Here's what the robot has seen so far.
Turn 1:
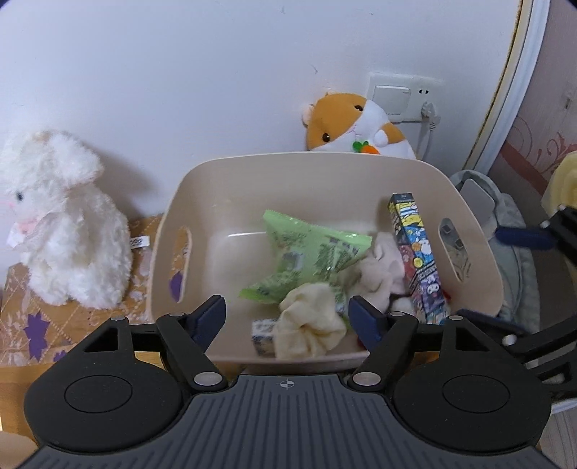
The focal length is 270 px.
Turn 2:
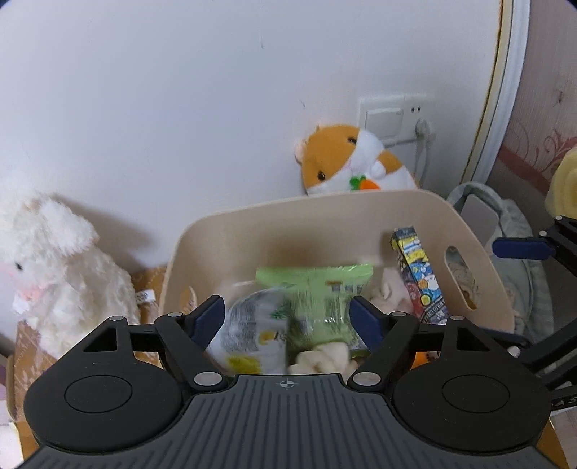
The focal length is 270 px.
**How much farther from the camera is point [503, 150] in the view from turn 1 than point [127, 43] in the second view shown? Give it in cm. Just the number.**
31.2

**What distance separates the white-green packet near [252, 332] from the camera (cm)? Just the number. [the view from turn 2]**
22.4

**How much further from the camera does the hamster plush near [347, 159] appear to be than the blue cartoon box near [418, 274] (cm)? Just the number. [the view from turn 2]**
5.3

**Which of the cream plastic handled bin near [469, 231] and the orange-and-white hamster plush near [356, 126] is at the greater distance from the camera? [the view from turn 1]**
orange-and-white hamster plush

